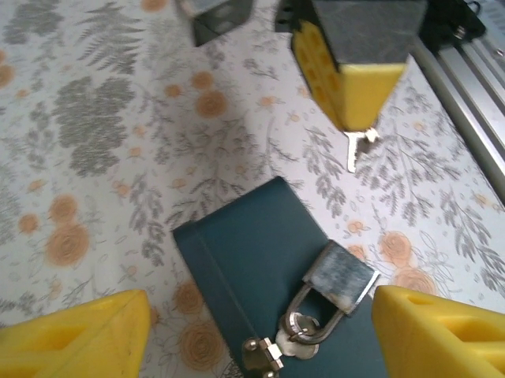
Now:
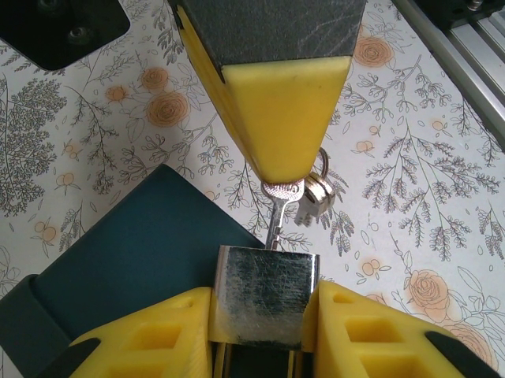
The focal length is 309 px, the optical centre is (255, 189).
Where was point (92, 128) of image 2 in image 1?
[154, 116]
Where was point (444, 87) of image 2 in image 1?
[427, 98]
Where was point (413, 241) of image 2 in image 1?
[388, 211]
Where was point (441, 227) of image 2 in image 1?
[411, 202]
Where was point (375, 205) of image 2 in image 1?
[363, 184]
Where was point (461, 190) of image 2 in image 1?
[430, 177]
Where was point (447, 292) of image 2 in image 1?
[409, 248]
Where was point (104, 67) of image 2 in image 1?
[163, 70]
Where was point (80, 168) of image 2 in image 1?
[144, 144]
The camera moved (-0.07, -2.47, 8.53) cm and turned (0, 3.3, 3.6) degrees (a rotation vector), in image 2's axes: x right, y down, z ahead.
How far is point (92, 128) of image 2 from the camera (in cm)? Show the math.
Same point in image 1: (154, 116)
Lens distortion: small
Corrected for the turn = (154, 116) rotated by (0, -3.3, -3.6) degrees = (129, 122)
Parallax in x = 129 - 92 = 37 px
Pixels from centre = 129 - 255 = -126 px
Depth = (focal length * move right - pixels from centre * move ahead) / parallax = (309 * (-0.07) - (-126) * 8.53) / 37 = (-21.63 - (-1074.78)) / 37 = 1053.15 / 37 = 28.5 cm
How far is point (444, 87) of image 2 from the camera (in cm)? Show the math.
Same point in image 1: (427, 98)
Lens distortion: small
Corrected for the turn = (427, 98) rotated by (0, -3.3, -3.6) degrees = (399, 91)
Parallax in x = 399 - 444 = -45 px
Pixels from centre = 399 - 255 = 144 px
Depth = (focal length * move right - pixels from centre * move ahead) / parallax = (309 * (-0.07) - 144 * 8.53) / (-45) = (-21.63 - 1228.32) / (-45) = -1249.95 / (-45) = 27.8 cm
